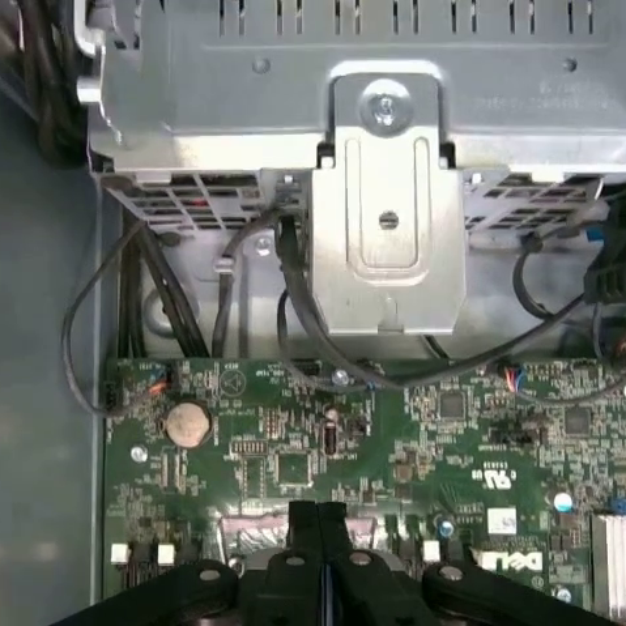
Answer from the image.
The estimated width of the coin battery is 2.0 centimetres.
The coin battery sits 23.7 centimetres from the camera.
